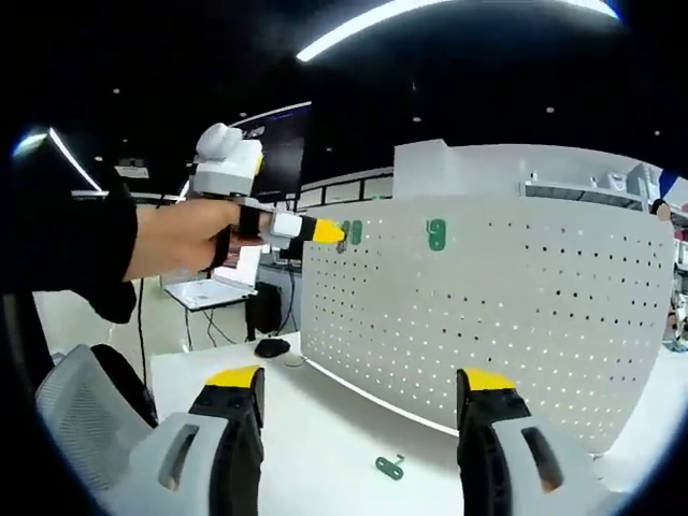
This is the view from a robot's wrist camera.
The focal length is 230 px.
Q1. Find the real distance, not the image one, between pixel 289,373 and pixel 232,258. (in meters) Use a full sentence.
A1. The segment joining pixel 289,373 and pixel 232,258 has a length of 0.550 m.

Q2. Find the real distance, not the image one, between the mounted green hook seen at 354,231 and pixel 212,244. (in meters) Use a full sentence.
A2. The segment joining the mounted green hook seen at 354,231 and pixel 212,244 has a length of 0.261 m.

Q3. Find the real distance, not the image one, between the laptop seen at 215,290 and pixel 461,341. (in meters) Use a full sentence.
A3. The segment joining the laptop seen at 215,290 and pixel 461,341 has a length of 0.757 m.

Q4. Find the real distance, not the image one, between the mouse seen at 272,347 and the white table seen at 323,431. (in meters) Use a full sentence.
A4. The segment joining the mouse seen at 272,347 and the white table seen at 323,431 has a length of 0.314 m.

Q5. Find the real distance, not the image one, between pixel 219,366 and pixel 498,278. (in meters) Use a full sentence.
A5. The segment joining pixel 219,366 and pixel 498,278 has a length of 0.569 m.

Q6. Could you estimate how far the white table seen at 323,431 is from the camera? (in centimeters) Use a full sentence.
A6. Measured from the camera, the white table seen at 323,431 is 28.6 cm away.

